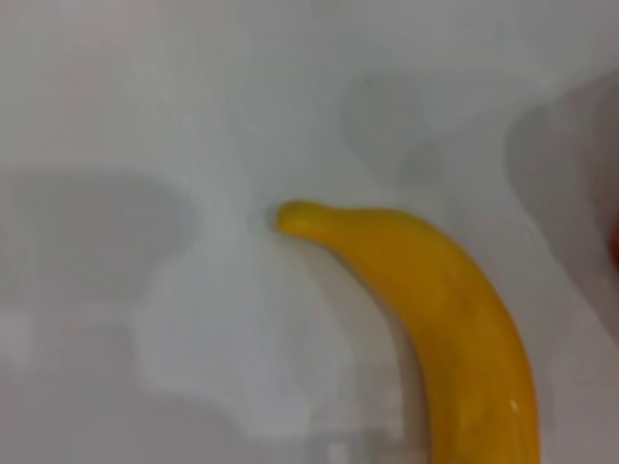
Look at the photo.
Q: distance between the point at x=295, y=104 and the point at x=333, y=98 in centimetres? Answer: The point at x=295, y=104 and the point at x=333, y=98 are 1.7 centimetres apart.
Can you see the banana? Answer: Yep
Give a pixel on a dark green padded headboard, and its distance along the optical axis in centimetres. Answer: I can't spot any dark green padded headboard.
